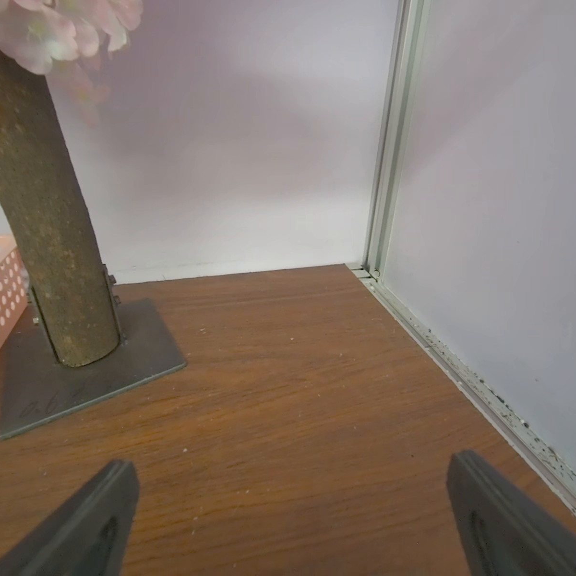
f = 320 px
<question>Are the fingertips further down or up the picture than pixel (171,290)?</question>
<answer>In the picture, the fingertips appear further down.</answer>
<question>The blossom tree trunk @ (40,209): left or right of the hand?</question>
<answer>Relative to the gripper, the blossom tree trunk @ (40,209) is on the left.</answer>
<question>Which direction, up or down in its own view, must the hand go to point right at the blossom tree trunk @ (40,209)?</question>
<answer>To line up on the blossom tree trunk @ (40,209), the camera view shows the gripper should go up.</answer>
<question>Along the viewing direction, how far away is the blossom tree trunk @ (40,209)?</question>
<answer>The camera depth at the blossom tree trunk @ (40,209) is 24.2cm.</answer>
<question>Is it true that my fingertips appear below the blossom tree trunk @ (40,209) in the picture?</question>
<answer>Yes.</answer>
